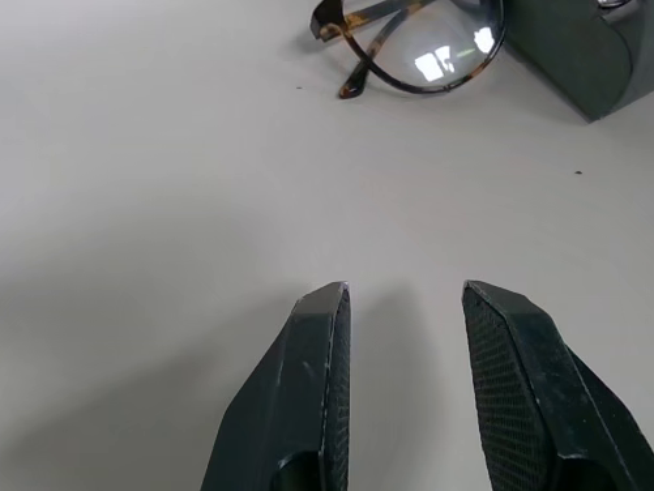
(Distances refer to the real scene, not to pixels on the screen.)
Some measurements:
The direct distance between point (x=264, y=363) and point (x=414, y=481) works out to 3 cm.
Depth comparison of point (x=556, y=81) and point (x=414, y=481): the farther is point (x=556, y=81).
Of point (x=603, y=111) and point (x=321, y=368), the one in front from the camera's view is point (x=321, y=368).
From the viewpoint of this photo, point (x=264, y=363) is 7 cm away.
